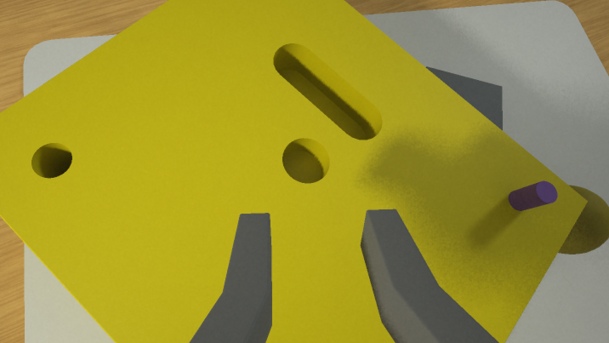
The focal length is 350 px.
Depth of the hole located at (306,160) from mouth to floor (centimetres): 1.4 centimeters
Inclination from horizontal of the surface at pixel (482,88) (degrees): 0 degrees
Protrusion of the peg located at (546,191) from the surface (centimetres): 1.4 centimeters
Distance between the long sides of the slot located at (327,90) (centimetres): 2.0 centimeters
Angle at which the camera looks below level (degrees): 68 degrees
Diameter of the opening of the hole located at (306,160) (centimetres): 2.0 centimeters
